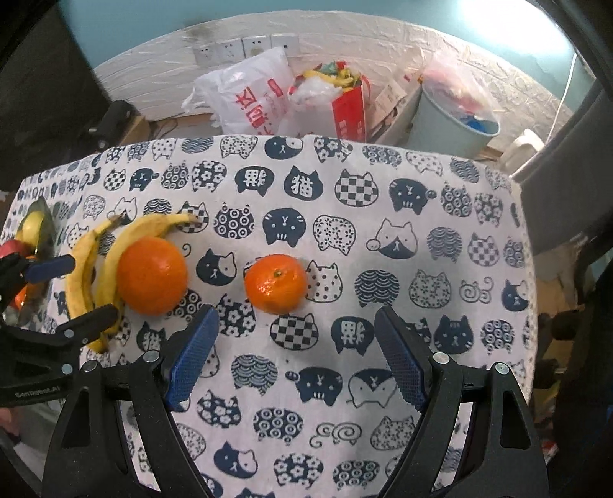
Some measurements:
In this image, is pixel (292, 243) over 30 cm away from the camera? Nope.
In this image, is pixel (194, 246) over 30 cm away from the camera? Nope.
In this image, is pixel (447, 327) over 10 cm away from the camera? Yep.
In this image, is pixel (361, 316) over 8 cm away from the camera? Yep.
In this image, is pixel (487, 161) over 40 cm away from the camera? Yep.
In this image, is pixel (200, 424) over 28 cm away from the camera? Nope.
